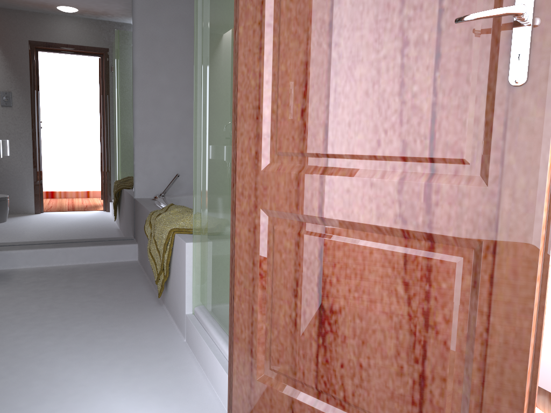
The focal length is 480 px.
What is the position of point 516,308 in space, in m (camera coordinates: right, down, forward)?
(0.38, 0.16, 0.76)

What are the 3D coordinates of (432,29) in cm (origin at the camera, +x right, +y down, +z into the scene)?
(27, -30, 82)

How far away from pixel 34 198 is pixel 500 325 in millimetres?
3368

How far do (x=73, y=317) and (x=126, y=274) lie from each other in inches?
31.6

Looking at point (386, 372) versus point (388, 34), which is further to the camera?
point (386, 372)

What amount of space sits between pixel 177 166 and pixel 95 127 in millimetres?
674

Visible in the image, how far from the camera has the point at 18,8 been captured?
322 centimetres

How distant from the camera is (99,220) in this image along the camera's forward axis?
3.60m

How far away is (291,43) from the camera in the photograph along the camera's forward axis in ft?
3.37

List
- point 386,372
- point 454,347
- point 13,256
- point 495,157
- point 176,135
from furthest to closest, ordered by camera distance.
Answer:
point 176,135
point 13,256
point 386,372
point 454,347
point 495,157

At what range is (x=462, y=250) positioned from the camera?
0.82 m

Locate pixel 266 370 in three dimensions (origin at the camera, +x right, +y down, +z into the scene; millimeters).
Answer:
(-23, 400, 1162)

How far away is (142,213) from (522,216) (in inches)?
114

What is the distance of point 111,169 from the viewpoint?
359 cm

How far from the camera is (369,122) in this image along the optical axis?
0.92 m

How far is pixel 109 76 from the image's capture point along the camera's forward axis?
3503 mm

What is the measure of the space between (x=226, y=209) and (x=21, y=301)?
157 centimetres

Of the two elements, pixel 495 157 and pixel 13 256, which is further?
pixel 13 256

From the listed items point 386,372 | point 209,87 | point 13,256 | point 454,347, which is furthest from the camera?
point 13,256

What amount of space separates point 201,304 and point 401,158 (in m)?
1.47

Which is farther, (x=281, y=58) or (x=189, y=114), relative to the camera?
(x=189, y=114)

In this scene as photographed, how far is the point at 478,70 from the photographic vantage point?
0.78 meters

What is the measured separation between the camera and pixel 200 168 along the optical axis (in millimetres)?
2056
